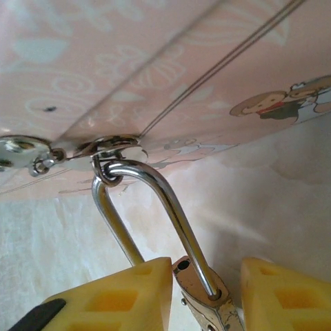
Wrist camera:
Vertical offset of the pink tin near (192, 62) w.r.t. gripper axis, gripper frame. A rough figure will do.
=> 7 cm up
Checking: how far is the pink tin near (192, 62) from my camera right now? A rough figure will do.
=> About 4 cm
Distance of the small brass padlock near (203, 306) from the lens? A rough figure will do.
=> About 10 cm
